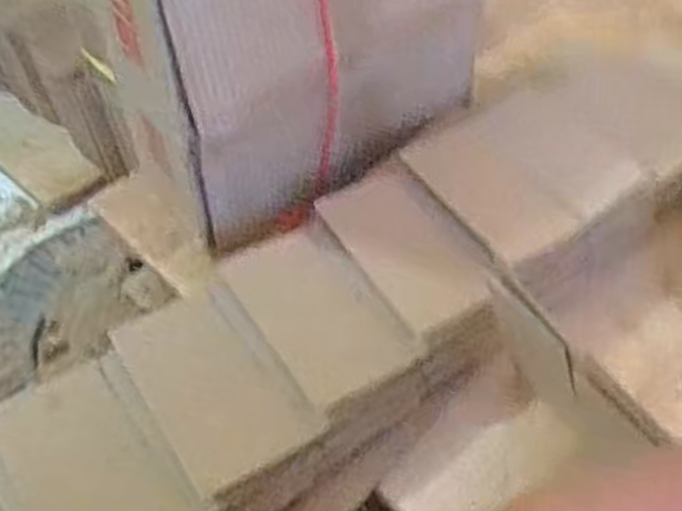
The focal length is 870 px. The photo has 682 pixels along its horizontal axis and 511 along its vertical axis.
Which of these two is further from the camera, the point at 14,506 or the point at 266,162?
the point at 266,162

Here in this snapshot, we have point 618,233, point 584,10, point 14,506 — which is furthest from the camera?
point 584,10

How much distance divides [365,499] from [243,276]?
0.167 m

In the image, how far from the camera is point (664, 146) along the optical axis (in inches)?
25.95

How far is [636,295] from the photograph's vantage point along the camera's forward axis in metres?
0.649

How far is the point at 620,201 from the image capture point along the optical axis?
635mm

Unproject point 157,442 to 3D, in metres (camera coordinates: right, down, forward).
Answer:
(-0.109, 0.111, 0.543)

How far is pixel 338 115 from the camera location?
0.655m

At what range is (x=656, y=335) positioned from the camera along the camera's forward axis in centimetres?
62.5

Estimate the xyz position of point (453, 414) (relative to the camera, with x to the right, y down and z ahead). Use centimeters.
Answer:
(7.7, 10.7, 59.3)

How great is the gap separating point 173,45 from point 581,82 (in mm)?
377

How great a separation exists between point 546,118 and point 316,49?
21.2 cm

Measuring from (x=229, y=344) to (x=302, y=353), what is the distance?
0.154 ft

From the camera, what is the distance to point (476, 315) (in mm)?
588

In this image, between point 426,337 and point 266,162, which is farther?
point 266,162

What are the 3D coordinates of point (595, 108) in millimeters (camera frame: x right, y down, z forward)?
(212, -122, 706)

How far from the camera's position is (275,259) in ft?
1.980

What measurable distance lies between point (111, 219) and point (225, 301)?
0.191m

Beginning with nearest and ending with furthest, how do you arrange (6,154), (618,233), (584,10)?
1. (618,233)
2. (584,10)
3. (6,154)

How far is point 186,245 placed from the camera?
71.9cm

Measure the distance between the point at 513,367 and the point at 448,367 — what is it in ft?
0.155

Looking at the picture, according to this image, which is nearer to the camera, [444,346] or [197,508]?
[197,508]

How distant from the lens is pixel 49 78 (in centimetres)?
92.5
